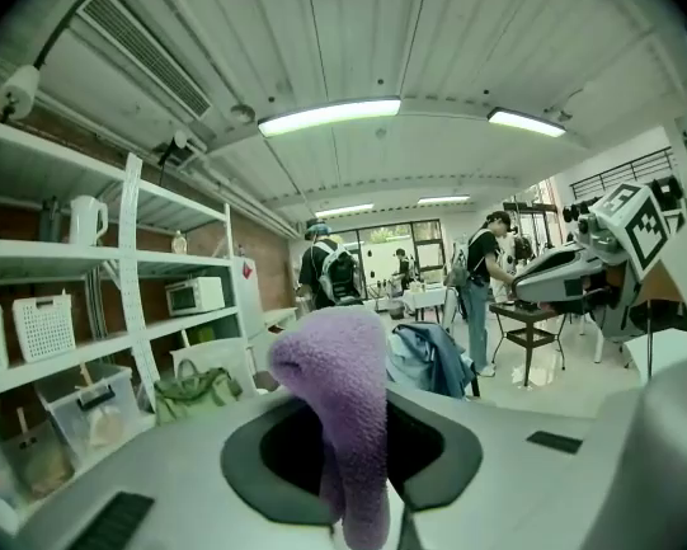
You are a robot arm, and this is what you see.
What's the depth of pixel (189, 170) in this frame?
about 158.5 centimetres

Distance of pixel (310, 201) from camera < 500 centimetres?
yes

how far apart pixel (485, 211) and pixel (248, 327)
about 595.3 centimetres

